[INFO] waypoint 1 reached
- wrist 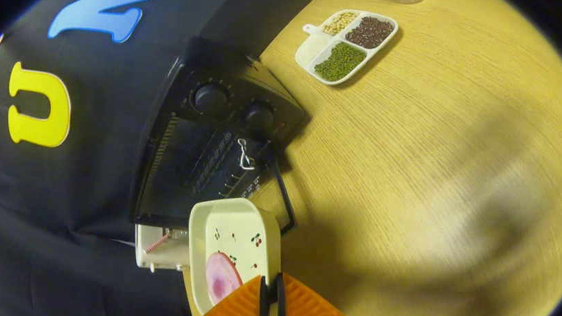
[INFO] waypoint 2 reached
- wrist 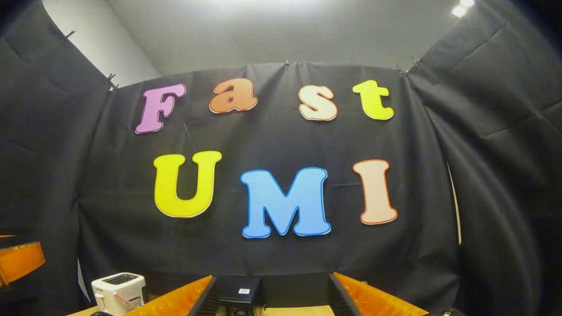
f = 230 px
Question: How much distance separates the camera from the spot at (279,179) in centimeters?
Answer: 87.4 cm

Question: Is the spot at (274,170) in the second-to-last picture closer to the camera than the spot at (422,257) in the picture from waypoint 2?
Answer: yes

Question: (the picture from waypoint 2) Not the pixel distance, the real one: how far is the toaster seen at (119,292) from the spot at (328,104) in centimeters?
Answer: 122.3 cm

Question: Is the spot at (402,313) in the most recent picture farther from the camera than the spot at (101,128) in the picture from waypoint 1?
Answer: no

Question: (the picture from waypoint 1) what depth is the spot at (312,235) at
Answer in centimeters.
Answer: 24.6 cm

